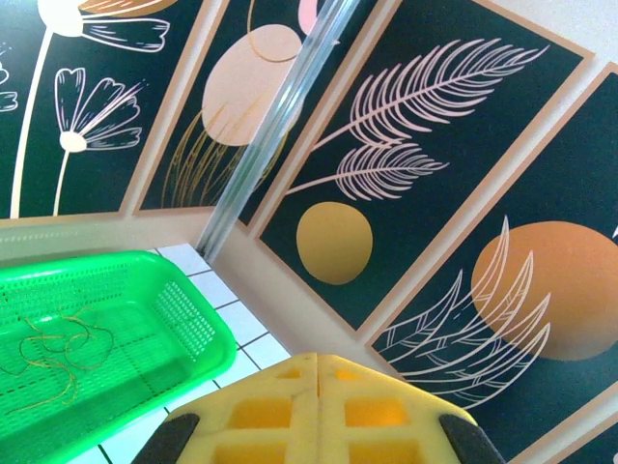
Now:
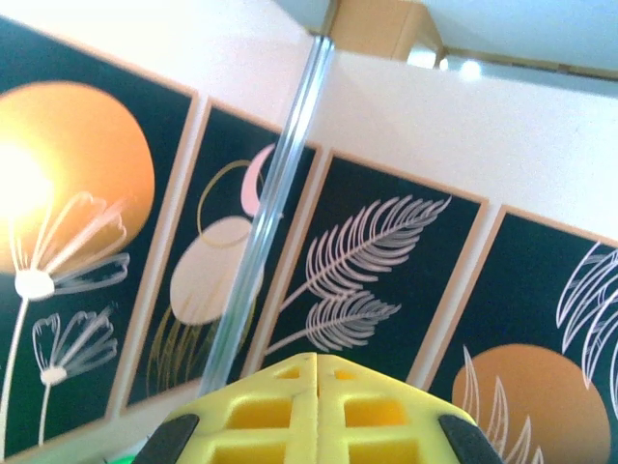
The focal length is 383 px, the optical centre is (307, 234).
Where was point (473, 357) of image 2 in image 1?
[512, 228]
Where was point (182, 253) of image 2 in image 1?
[225, 48]
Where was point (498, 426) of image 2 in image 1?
[514, 298]
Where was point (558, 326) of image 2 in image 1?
out of view
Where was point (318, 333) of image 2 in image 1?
[348, 181]
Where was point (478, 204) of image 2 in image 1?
[580, 58]
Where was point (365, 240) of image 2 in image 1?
[429, 84]
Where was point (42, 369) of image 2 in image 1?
[62, 130]
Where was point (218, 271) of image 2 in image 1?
[256, 89]
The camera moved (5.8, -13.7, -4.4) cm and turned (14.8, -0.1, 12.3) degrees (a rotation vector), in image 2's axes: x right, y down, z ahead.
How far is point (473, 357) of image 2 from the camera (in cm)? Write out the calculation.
Match in image 1: (512, 228)
Lens distortion: small
Without the rotation = (512, 228) rotated by (-14.8, 0.1, -12.3) degrees = (520, 283)
Parallax in y = 283 - 357 = -74 px
Pixels from centre = 283 - 234 = 49 px
Depth = (focal length * move down - pixels from centre * move ahead) / parallax = (383 * (-13.7) - 49 * (-4.4)) / (-74) = (-5247.1 - (-215.6)) / (-74) = -5031.5 / (-74) = 68.0 cm
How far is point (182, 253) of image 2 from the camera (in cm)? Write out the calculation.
Match in image 1: (225, 48)
Lens distortion: small
Without the rotation = (225, 48) rotated by (-14.8, 0.1, -12.3) degrees = (207, 177)
Parallax in y = 177 - 253 = -76 px
Pixels from centre = 177 - 234 = -57 px
Depth = (focal length * move down - pixels from centre * move ahead) / parallax = (383 * (-13.7) - (-57) * (-4.4)) / (-76) = (-5247.1 - 250.8) / (-76) = -5497.9 / (-76) = 72.3 cm
